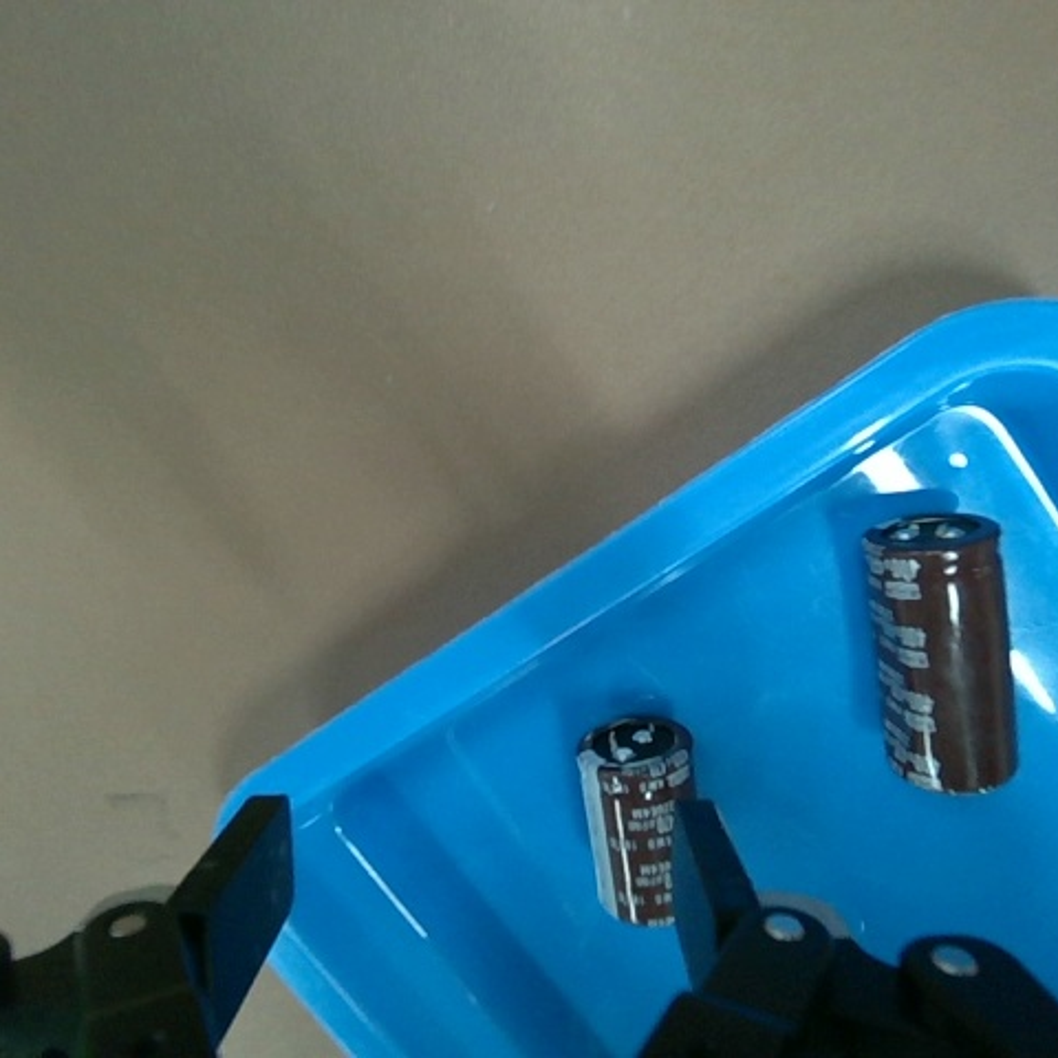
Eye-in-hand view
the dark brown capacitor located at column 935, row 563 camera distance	18.6 centimeters
